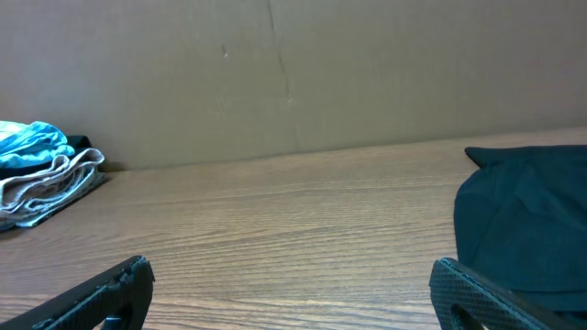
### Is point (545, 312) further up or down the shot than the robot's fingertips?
down

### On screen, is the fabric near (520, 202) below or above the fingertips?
above

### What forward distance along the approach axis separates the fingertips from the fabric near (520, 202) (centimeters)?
~23.8 centimeters

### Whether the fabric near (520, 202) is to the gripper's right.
yes

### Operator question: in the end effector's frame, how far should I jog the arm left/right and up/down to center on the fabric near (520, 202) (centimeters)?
right by 27.8 centimeters and down by 12.0 centimeters

